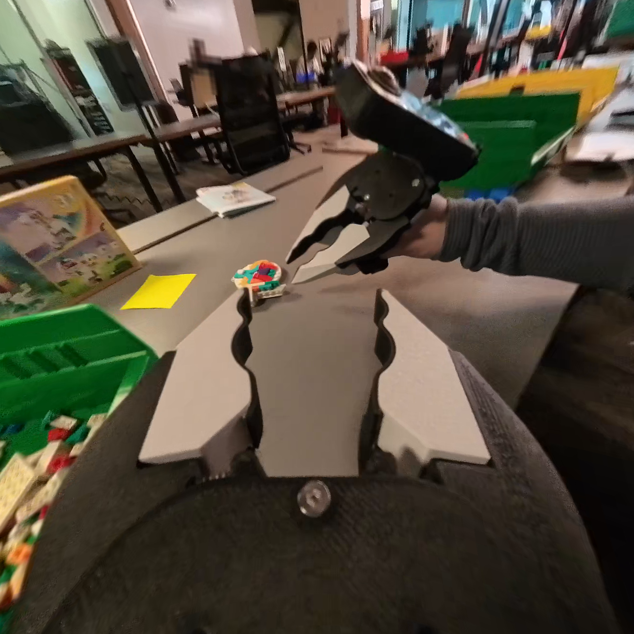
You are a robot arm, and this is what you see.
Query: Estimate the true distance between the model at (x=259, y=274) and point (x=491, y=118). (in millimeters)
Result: About 606 millimeters, straight-line.
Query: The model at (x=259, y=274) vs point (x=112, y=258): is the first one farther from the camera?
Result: no
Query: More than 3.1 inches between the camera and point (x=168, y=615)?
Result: no
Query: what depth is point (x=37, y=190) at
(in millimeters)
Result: Somewhere near 325 millimeters.
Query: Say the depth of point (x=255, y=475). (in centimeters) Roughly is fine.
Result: That's 6 centimeters.
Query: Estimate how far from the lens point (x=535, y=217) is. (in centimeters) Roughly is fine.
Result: 23 centimeters from the camera.
